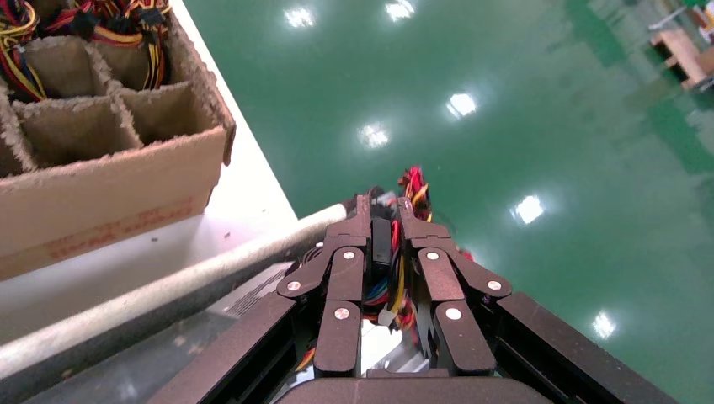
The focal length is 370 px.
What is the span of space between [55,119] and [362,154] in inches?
55.83

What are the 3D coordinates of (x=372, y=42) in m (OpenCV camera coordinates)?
(0.074, -0.927, 2.076)

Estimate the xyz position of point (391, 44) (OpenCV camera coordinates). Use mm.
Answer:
(184, -947, 2142)

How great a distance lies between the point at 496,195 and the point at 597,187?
1.006 metres

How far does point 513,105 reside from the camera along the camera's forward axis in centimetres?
246.1

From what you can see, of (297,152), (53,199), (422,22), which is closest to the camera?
(53,199)

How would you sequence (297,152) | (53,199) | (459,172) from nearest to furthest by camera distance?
1. (53,199)
2. (297,152)
3. (459,172)

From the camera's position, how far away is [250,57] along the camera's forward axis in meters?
1.678

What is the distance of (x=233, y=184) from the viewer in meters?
0.703

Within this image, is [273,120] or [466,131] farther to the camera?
[466,131]

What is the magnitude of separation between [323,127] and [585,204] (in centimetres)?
182.0

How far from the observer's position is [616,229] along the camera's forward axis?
2.440 m

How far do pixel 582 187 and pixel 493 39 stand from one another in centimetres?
122.1

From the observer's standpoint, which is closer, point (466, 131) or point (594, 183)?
point (466, 131)

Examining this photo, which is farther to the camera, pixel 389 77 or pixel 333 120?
pixel 389 77

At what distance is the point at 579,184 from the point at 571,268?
663mm

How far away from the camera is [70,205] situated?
38.5cm

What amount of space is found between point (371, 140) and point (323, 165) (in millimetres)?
312

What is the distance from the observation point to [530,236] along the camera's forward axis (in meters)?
2.065

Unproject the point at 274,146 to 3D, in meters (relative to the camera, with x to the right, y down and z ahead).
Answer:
(-0.363, -0.257, 1.577)

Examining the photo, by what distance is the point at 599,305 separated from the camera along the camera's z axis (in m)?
2.086

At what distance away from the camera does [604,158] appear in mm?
2713

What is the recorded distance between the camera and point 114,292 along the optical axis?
55.9 cm
